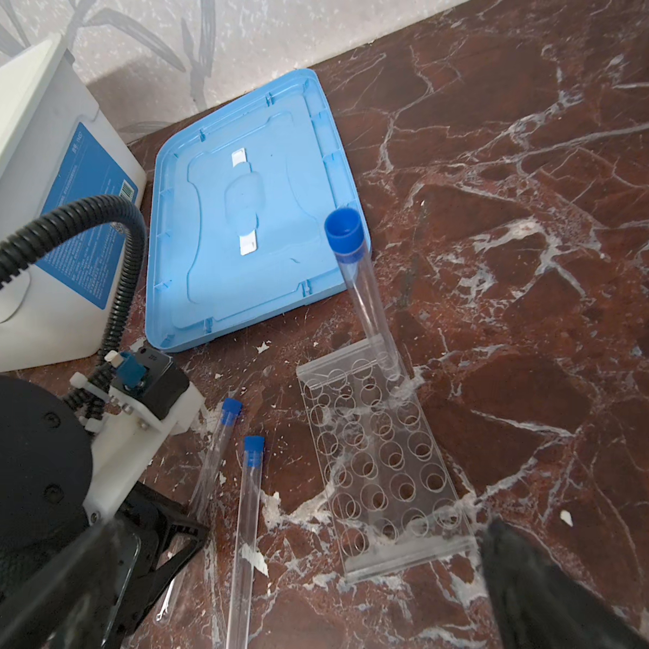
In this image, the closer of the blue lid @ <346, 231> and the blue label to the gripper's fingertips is the blue lid.
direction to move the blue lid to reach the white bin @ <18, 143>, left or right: left
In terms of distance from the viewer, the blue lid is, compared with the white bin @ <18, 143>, closer.
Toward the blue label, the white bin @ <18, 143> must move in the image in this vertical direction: down.
